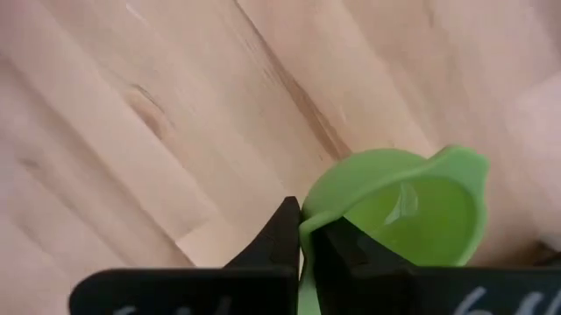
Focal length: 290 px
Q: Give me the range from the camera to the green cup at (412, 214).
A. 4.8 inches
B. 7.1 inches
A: A
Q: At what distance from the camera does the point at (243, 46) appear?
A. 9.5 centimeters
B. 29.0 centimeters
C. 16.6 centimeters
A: C
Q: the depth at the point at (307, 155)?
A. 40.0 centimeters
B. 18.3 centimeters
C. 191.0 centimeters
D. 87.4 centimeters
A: B
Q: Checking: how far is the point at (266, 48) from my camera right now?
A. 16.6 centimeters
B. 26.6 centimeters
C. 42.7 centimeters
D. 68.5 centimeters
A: A
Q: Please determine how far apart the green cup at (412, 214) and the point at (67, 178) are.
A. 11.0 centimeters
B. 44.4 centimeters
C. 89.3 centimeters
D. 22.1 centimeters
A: D
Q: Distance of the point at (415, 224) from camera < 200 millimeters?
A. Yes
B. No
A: A
